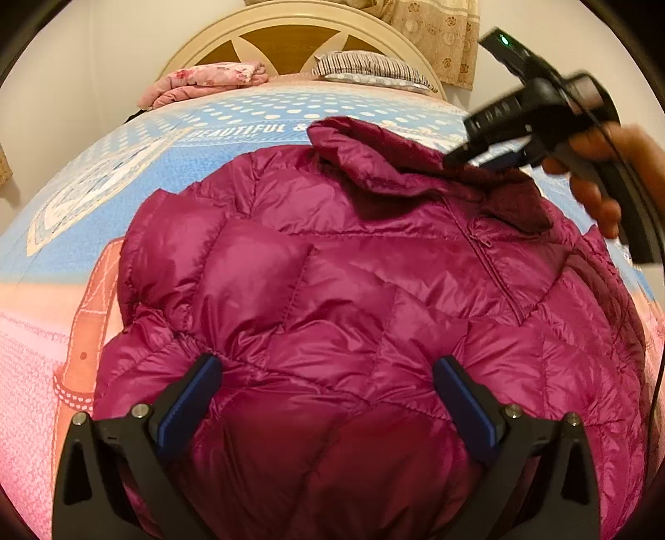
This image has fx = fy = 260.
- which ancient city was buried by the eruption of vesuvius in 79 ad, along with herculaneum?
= pompeii
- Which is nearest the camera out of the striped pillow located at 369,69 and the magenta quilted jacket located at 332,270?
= magenta quilted jacket
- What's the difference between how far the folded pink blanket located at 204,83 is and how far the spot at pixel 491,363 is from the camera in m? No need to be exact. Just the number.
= 0.60
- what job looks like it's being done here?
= it looks like someone is handling or folding a jacket on a bed using handheld grippers.
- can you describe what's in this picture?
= a shiny magenta puffer jacket lies on a bed with a patterned cover, with black gripper fingers in front and a hand holding a black handheld device at the right.
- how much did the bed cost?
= can't tell from the photo
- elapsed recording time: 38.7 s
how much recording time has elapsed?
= 38.7 seconds have elapsed.
